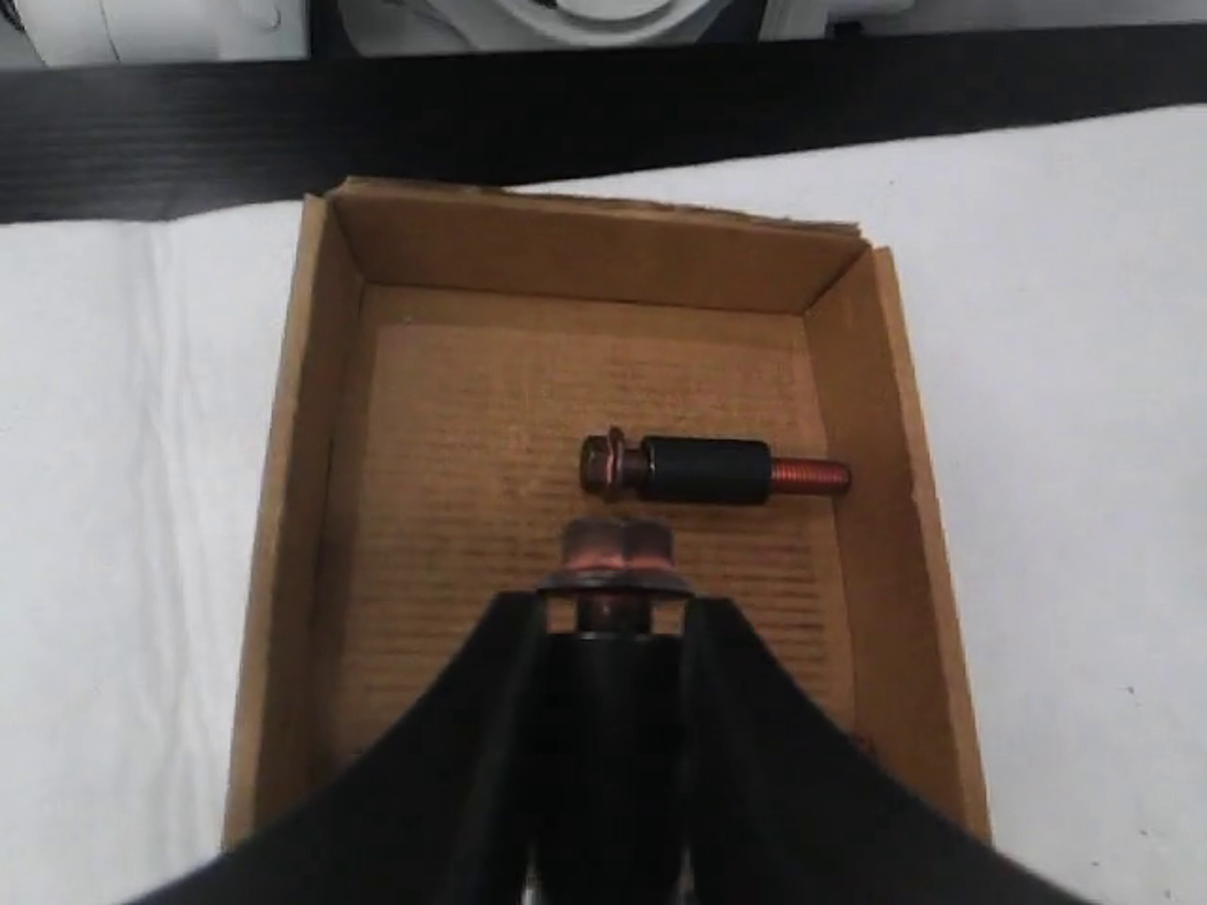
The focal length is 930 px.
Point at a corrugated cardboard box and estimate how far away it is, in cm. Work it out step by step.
Location: (312, 493)
Endpoints: (258, 512), (937, 507)
Apparent span = √((937 − 258)² + (512 − 507)²) = 679 px
Actual span ≈ 15.9 cm
Distance from the camera = focal length × actual span ÷ apparent span = 930 × 15.9 ÷ 679 = 21.8 cm
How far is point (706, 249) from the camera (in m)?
0.267
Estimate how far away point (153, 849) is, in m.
0.211
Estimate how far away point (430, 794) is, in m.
0.072
